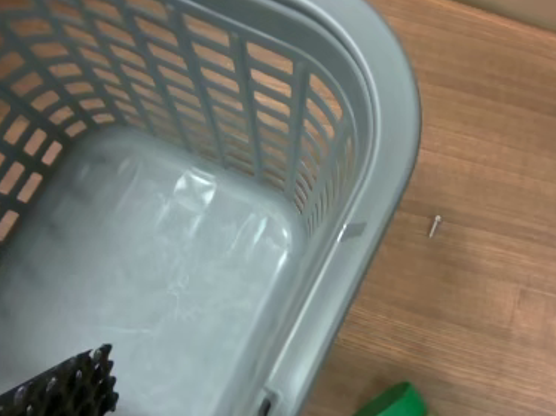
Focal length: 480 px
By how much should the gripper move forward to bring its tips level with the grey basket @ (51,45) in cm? approximately 27.3 cm
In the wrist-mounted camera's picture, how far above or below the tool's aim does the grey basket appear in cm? up 3.0 cm
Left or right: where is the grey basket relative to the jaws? left
